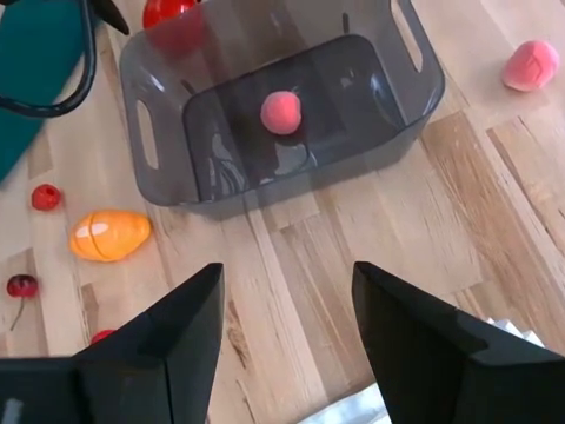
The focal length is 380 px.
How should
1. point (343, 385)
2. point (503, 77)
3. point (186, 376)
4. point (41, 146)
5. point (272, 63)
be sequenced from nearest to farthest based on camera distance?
1. point (186, 376)
2. point (343, 385)
3. point (503, 77)
4. point (272, 63)
5. point (41, 146)

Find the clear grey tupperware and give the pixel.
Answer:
(285,118)

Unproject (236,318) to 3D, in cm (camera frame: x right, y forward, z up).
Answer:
(-3.6, 29.2, -8.2)

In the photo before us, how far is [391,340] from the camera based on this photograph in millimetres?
83

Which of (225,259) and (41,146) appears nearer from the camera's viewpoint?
(225,259)

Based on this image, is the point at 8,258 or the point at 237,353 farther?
the point at 8,258

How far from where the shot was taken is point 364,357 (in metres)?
0.27

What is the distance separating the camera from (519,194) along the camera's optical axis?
273 millimetres

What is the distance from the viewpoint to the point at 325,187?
302mm

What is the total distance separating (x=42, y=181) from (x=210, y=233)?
19.2 cm

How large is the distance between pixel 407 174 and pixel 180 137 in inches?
7.53

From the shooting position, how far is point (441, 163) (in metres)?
0.29

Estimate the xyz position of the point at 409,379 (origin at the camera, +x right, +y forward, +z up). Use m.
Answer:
(0.025, 0.076, -0.033)

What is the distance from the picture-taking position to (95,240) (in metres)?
0.30

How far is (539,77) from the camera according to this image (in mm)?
272

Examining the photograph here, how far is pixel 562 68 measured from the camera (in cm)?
28.6

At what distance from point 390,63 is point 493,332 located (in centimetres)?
28.4

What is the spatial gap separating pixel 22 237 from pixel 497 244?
40.7 cm
